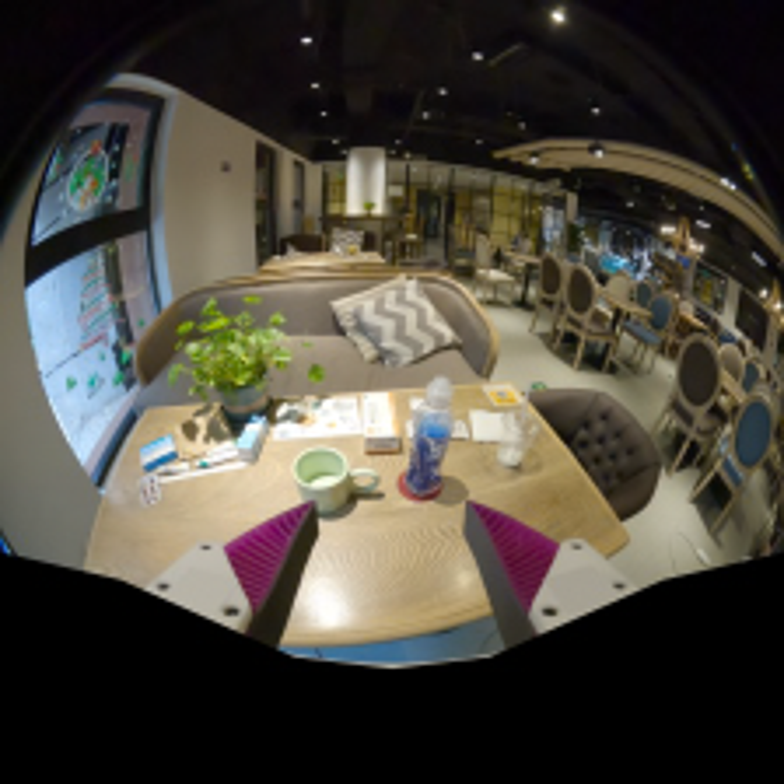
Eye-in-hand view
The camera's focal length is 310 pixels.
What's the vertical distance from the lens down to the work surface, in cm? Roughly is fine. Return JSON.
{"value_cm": 49}
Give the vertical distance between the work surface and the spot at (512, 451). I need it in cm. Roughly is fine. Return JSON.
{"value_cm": 4}
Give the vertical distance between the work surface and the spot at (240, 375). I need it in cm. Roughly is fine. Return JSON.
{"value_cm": 16}
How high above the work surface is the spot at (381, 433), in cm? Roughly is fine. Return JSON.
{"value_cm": 5}
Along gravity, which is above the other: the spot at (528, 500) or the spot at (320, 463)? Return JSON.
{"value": "spot at (320, 463)"}
